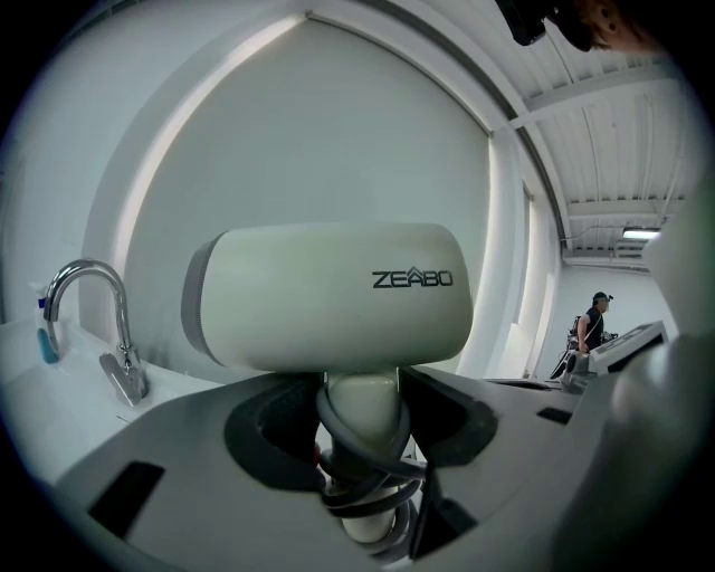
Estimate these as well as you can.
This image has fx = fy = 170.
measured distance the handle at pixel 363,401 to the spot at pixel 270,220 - 46.9cm
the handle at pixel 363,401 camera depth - 7.0cm
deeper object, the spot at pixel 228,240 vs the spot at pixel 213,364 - the spot at pixel 213,364
